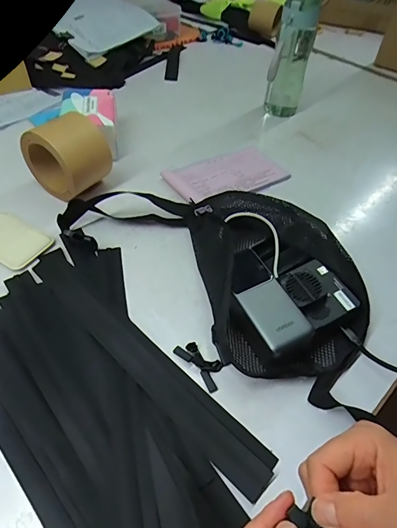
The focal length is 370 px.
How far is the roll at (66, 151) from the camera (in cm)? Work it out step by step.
Endpoints: (31, 173), (105, 136)
Actual size ≈ 12.2 cm
Size in the image = √((105 − 31)² + (173 − 136)²) = 83 px
Depth = focal length × actual size ÷ size in the image = 370 × 12.2 ÷ 83 = 54.4 cm
